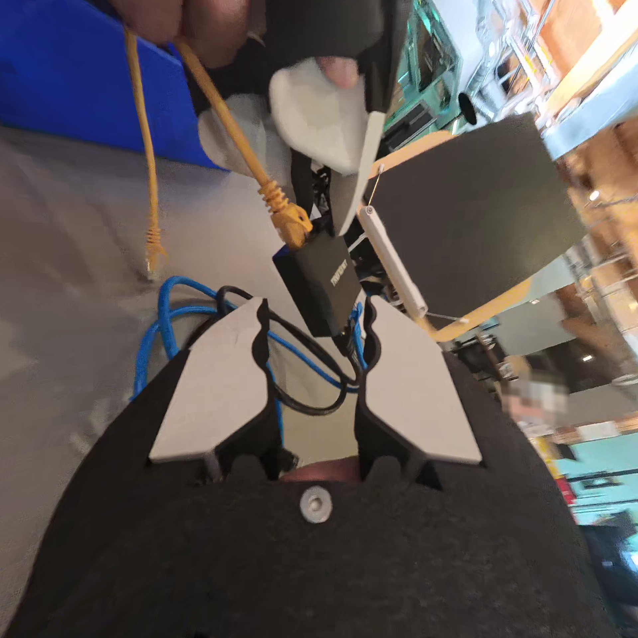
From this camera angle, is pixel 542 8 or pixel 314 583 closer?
pixel 314 583

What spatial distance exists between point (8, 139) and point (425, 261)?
0.484 m

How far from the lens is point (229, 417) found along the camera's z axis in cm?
6.9

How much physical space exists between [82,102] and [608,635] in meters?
0.327

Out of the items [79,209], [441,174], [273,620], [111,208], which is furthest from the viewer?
[441,174]

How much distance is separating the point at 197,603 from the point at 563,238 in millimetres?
735

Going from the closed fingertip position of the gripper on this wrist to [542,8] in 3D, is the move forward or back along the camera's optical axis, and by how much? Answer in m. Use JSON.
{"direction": "forward", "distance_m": 3.446}

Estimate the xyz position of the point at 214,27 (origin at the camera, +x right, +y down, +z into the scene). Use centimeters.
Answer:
(-3.6, -10.2, 9.3)

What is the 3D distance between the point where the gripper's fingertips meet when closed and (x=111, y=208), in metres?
0.199

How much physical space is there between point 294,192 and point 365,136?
1.97 inches

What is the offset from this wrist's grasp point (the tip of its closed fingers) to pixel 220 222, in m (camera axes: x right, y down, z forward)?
(-0.120, -0.108, 0.184)

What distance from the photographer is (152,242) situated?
0.202 m

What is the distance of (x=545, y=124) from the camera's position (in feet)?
11.664

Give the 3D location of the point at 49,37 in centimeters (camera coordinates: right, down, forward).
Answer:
(-14.9, -15.5, 14.7)

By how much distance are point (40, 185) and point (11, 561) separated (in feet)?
0.695

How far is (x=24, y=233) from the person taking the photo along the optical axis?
0.530 ft

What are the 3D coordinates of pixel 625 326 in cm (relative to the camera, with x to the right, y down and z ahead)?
(480.1, 11.2, 419.7)

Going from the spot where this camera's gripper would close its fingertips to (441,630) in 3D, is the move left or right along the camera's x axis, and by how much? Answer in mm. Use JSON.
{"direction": "right", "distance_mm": 18}

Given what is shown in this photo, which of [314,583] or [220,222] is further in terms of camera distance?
[220,222]

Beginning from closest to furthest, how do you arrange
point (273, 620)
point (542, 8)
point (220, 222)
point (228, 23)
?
point (273, 620) < point (228, 23) < point (220, 222) < point (542, 8)

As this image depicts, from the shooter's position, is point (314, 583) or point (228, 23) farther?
point (228, 23)

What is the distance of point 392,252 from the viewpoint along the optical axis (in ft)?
1.473

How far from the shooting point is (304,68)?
95 millimetres

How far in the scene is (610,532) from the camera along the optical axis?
1824 mm

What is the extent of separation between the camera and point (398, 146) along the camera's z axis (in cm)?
167.7

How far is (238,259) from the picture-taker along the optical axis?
324 mm

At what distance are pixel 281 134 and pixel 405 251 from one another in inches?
15.79
